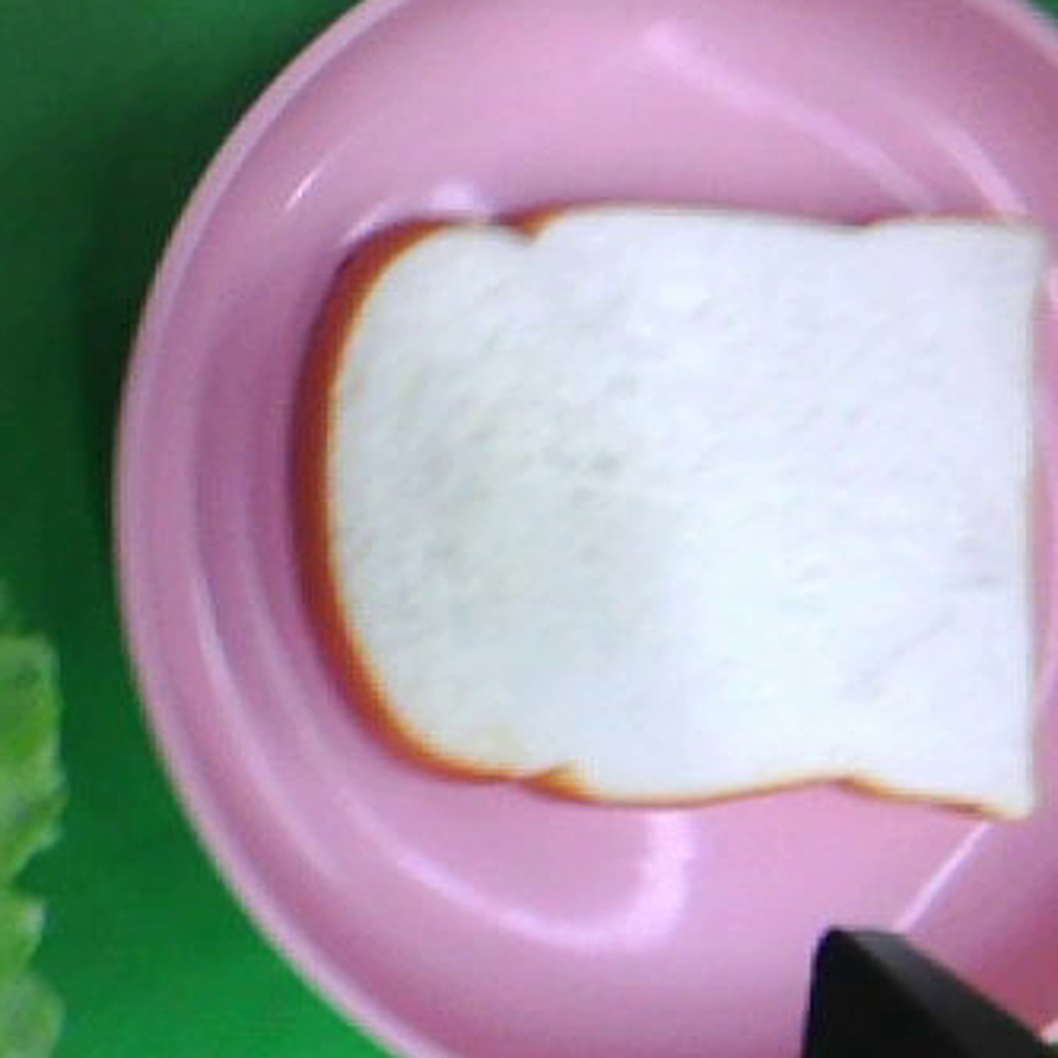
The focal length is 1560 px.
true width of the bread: 12.4cm
